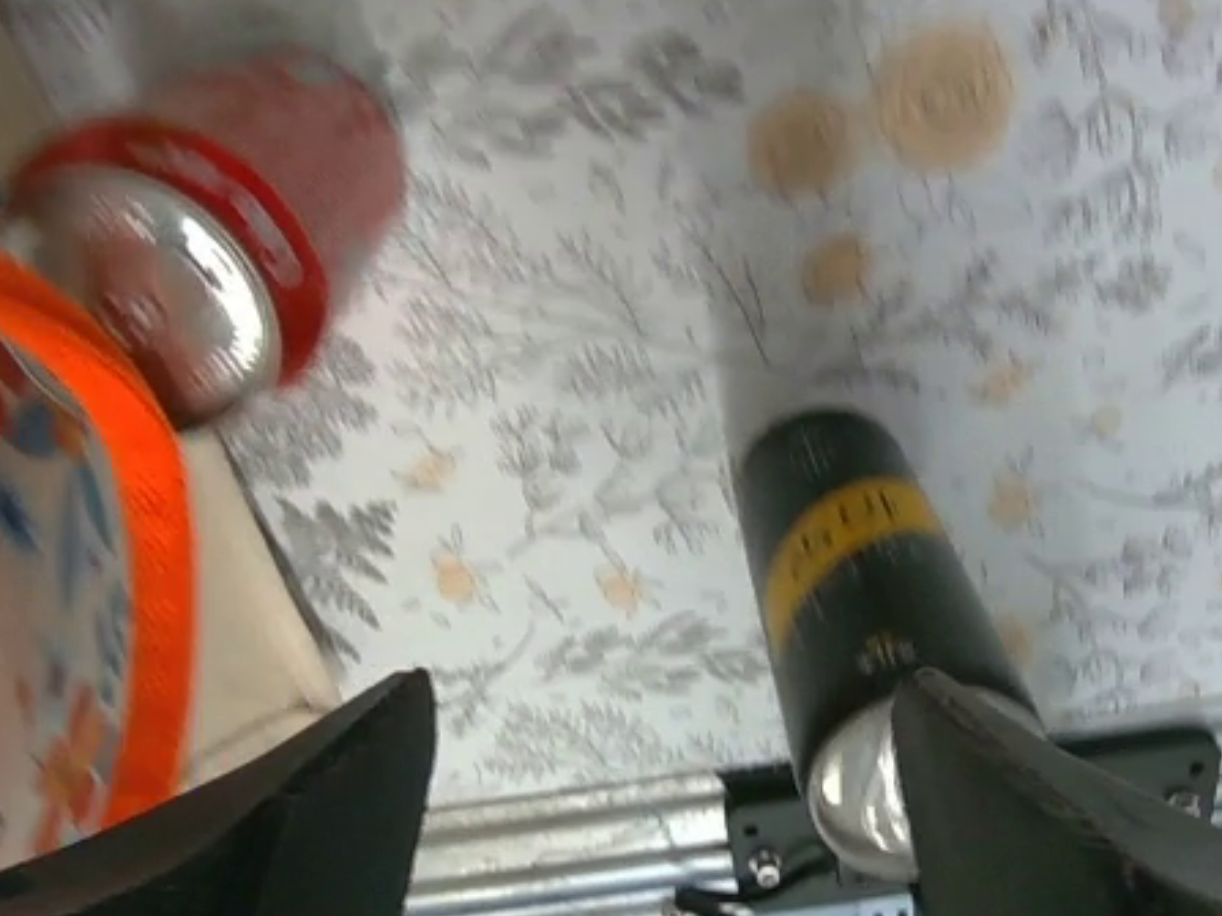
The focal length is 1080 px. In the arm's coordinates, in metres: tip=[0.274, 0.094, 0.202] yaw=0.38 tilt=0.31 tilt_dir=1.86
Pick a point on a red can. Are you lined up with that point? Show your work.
Red can: pixel (280, 149)
Where the gripper would land: (651, 246)
Offset right in the image ≈ -0.077 m
Offset up in the image ≈ 0.047 m
Image right, in the arm's axes = (cos(yaw), sin(yaw)) = (cos(0.38), sin(0.38)) = (0.929, 0.371)
Image up, in the arm's axes = (-sin(yaw), cos(yaw)) = (-0.371, 0.929)
Move = offset right × image right + offset up × image up = -0.077 × (0.929, 0.371) + 0.047 × (-0.371, 0.929) = (-0.089, 0.015) m
New position = tip + move = (0.274, 0.094) + (-0.089, 0.015) = (0.185, 0.109) m
Length of the move = √((-0.089)² + 0.015²) = 0.090 m
Lined up (within 0.02 m)? 0.090 ≥ 0.02, so no
